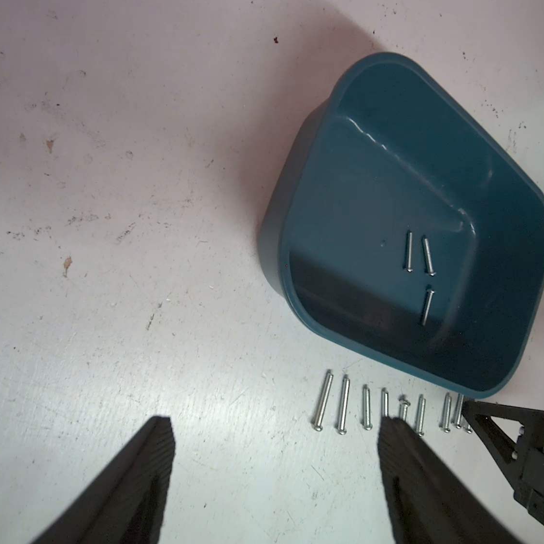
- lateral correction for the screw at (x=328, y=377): Right.
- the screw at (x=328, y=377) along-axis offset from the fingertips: 13 cm.
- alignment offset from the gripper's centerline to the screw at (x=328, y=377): 5 cm right; 12 cm down.
